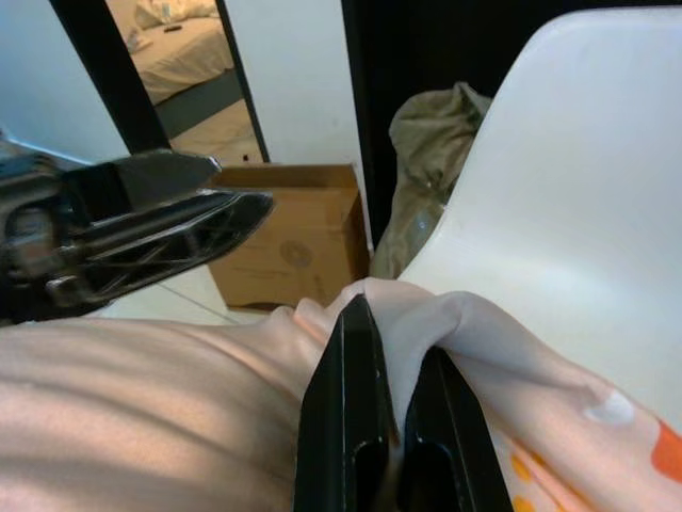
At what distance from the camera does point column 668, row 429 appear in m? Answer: 0.094 m
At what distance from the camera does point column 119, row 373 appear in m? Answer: 0.091 m
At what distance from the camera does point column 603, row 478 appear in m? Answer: 0.088 m
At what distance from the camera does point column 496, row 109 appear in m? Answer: 0.645 m
